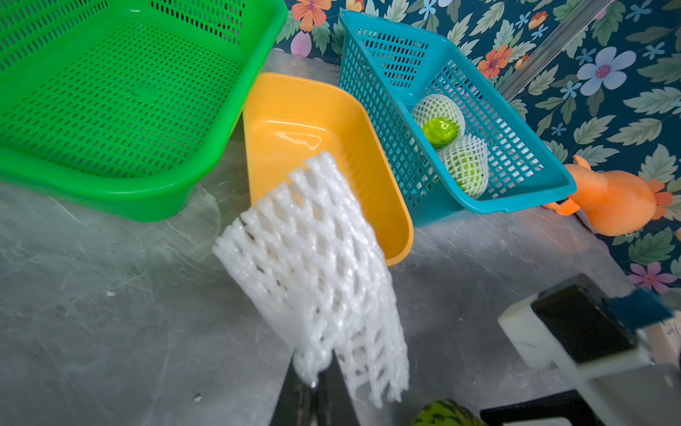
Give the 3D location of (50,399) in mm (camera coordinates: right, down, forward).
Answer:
(-189, 114, 150)

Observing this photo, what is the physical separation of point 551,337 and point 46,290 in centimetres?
33.6

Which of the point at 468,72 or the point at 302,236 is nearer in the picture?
the point at 302,236

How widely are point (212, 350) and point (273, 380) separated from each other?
0.182ft

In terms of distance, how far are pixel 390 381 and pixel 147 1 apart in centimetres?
52.6

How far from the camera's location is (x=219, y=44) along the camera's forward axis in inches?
15.23

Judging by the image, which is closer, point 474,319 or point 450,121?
point 474,319

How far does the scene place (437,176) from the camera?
0.283 meters

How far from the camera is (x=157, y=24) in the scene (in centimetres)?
36.4

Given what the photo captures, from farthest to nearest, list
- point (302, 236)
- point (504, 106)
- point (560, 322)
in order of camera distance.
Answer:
point (504, 106)
point (560, 322)
point (302, 236)

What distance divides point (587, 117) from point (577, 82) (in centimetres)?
8.4

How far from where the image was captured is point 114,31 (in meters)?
0.327

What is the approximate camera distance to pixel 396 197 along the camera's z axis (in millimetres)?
281

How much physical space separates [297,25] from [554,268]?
605 mm

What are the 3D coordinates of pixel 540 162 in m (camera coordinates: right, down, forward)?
(0.301, -0.072, 0.415)

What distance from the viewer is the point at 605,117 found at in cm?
61.4

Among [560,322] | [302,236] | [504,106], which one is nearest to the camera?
[302,236]

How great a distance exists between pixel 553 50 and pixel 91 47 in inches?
36.83

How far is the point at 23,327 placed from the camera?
15.9 centimetres

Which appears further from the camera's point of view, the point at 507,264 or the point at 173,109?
the point at 507,264

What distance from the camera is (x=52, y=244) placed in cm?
18.8

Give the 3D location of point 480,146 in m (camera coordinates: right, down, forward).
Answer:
(0.195, -0.089, 0.380)

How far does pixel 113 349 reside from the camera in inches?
6.87
